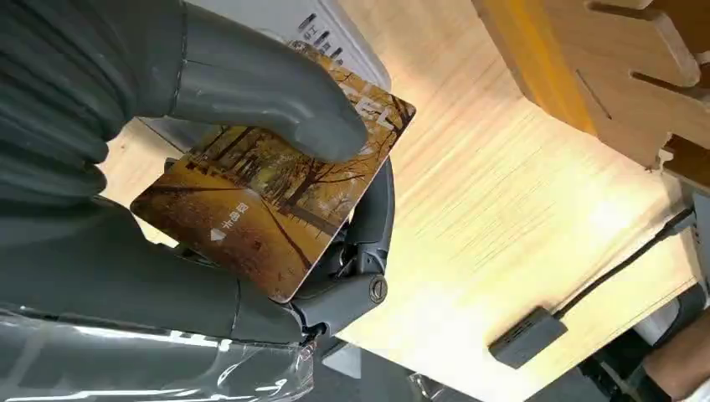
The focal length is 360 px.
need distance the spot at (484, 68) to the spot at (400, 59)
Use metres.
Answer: 0.053 m
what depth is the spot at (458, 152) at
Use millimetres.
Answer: 236 mm
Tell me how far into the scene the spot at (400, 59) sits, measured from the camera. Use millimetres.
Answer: 191 mm
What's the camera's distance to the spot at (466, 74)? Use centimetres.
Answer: 20.7 cm
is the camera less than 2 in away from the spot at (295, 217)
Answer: nope
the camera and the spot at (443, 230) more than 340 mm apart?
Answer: nope
